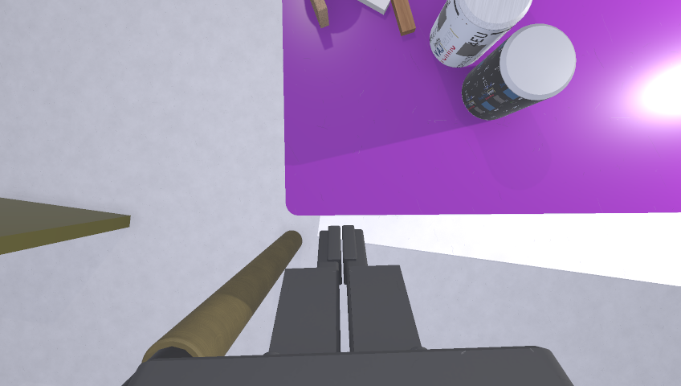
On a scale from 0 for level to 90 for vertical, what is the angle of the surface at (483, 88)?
~90 deg

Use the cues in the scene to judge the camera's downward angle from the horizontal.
~87 deg

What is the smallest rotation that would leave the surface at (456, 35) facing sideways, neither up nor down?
~0 deg

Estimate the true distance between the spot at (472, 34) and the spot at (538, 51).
~6.4 cm

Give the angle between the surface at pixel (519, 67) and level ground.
~0 deg

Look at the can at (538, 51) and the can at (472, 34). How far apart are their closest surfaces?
~0.6 cm

